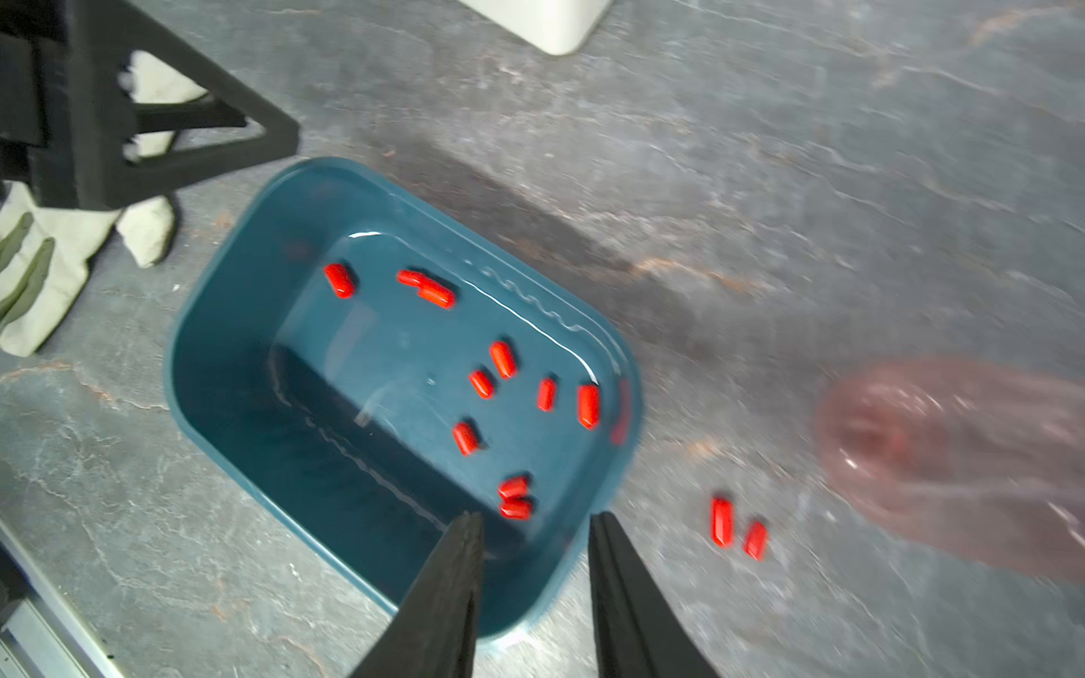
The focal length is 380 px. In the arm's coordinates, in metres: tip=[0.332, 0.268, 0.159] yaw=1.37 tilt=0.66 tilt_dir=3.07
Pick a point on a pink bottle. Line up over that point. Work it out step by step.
Pink bottle: at (951, 443)
Where the gripper would land: (558, 463)
Error right in the picture ≈ 0.225 m
Error up in the picture ≈ 0.015 m
Picture right, in the arm's axes = (cos(yaw), sin(yaw)) = (cos(1.37), sin(1.37)) = (0.199, 0.980)
Picture up, in the arm's axes = (-sin(yaw), cos(yaw)) = (-0.980, 0.199)
Move = error right × picture right + error up × picture up = 0.225 × (0.199, 0.980) + 0.015 × (-0.980, 0.199) = (0.030, 0.223) m
New position = tip + move = (0.332, 0.268) + (0.030, 0.223) = (0.362, 0.491) m
Distance to move = √(0.030² + 0.223²) = 0.225 m
Lined up to begin with (within 0.02 m)? 0.225 ≥ 0.02, so no
